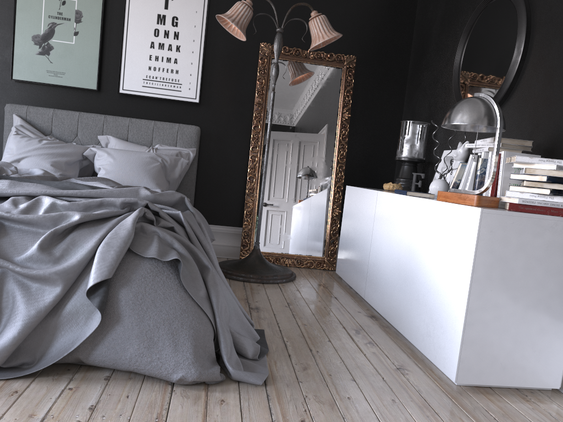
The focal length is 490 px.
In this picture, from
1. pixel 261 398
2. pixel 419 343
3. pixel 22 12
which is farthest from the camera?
pixel 22 12

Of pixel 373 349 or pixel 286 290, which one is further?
pixel 286 290

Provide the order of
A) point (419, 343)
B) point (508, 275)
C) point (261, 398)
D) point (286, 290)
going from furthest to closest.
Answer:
1. point (286, 290)
2. point (419, 343)
3. point (508, 275)
4. point (261, 398)

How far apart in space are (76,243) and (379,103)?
3.72 meters

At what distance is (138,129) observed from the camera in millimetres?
4652

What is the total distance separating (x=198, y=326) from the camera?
2171 millimetres

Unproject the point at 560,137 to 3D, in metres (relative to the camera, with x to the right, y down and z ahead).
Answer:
(1.55, -0.46, 2.71)

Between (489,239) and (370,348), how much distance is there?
3.13ft

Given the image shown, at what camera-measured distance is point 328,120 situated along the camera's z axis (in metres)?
4.95

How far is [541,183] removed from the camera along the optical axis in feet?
7.65

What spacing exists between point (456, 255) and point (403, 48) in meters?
3.31

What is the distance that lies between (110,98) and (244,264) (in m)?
2.12

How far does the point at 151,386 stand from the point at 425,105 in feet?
11.9

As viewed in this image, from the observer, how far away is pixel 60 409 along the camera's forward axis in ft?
5.87

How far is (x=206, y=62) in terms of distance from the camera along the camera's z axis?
482cm

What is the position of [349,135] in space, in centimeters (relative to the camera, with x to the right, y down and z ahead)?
(71, -89, 509)

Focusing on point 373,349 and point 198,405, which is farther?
point 373,349

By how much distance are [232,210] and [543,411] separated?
342cm

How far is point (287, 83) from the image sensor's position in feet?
16.0

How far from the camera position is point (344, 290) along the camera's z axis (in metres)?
4.18

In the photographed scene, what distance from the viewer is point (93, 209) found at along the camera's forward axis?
7.85ft

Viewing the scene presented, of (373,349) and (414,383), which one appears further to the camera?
(373,349)

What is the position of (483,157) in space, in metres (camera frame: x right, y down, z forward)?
(1.17, -0.36, 2.83)
